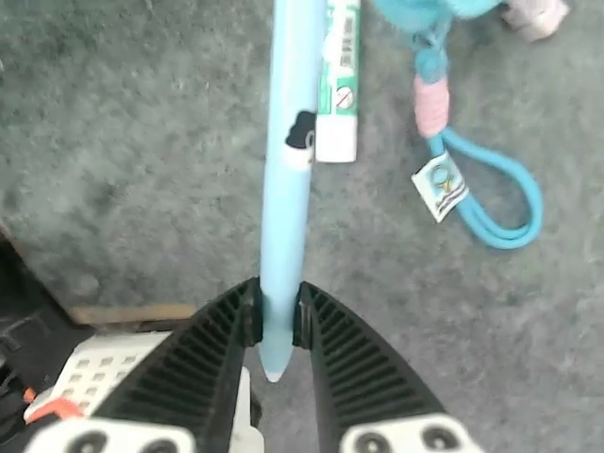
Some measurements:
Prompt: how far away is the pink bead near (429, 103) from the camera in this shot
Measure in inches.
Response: 8.1

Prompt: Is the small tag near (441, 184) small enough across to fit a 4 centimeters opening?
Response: yes

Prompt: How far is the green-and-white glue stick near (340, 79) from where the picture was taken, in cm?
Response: 20.0

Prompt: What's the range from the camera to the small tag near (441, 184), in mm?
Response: 227

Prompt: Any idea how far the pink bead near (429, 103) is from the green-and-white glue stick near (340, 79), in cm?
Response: 4.5

